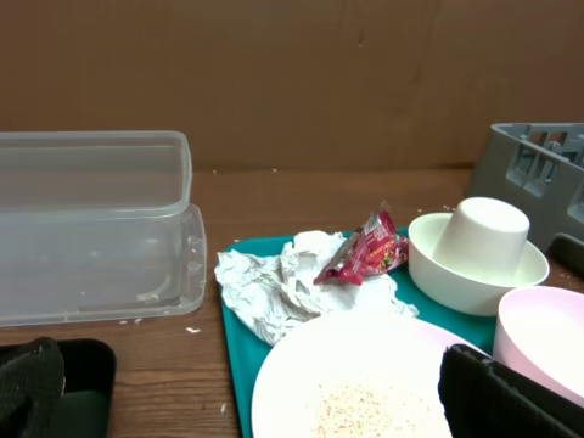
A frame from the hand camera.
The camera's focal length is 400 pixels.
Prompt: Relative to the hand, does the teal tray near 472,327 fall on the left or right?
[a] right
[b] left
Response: [a] right

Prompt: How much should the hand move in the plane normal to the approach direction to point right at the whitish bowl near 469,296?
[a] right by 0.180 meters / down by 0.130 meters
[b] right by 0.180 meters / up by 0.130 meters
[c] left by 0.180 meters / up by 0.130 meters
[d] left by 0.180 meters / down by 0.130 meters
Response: [a] right by 0.180 meters / down by 0.130 meters

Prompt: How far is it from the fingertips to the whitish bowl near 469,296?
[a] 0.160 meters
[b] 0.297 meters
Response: [b] 0.297 meters

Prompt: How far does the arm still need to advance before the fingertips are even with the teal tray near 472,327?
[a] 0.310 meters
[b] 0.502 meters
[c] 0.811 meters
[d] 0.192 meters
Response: [d] 0.192 meters

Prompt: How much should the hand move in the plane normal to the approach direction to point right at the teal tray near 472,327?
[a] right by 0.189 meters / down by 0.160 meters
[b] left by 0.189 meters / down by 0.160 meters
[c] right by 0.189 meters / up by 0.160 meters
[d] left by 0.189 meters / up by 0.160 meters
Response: [a] right by 0.189 meters / down by 0.160 meters

